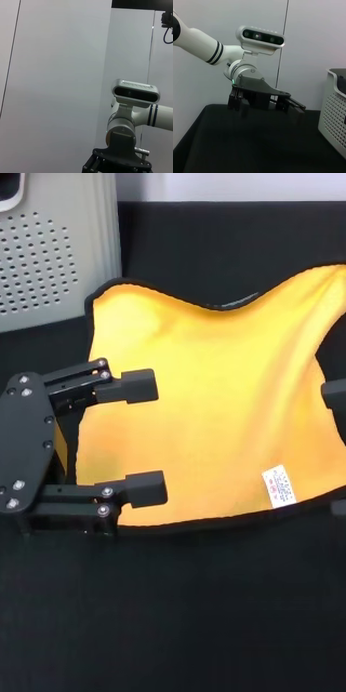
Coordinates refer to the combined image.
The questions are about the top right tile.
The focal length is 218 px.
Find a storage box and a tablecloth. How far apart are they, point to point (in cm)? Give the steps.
Storage box: at (337, 108), depth ≈ 57.1 cm
Tablecloth: at (242, 147), depth ≈ 58.2 cm
Gap across the image ≈ 26.9 cm
Depth gap = 58.2 - 57.1 = 1.1 cm
Straight-line distance = √(gap across the image² + depth gap²) = √(26.9² + 1.1²) = 26.9 cm
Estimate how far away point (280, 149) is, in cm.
59.1
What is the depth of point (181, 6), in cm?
71.4
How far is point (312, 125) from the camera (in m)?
0.73
